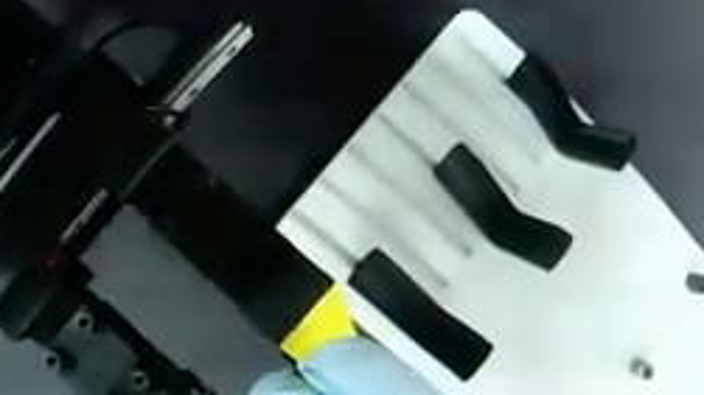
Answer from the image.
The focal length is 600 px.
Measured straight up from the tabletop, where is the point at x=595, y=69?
Its height is 0.0 centimeters.

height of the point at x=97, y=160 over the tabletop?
Its height is 14.0 centimeters.

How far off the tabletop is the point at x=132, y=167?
It's 14.3 centimeters up.

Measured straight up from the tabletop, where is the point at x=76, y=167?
It's 13.9 centimeters up.

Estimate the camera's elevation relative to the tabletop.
It's 27.9 centimeters up.

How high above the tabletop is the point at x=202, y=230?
It's 13.6 centimeters up.

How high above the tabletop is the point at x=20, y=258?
Its height is 14.1 centimeters.

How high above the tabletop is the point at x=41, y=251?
Its height is 13.9 centimeters.

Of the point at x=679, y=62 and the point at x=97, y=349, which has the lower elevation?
The point at x=679, y=62 is lower.

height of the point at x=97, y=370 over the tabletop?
It's 13.4 centimeters up.

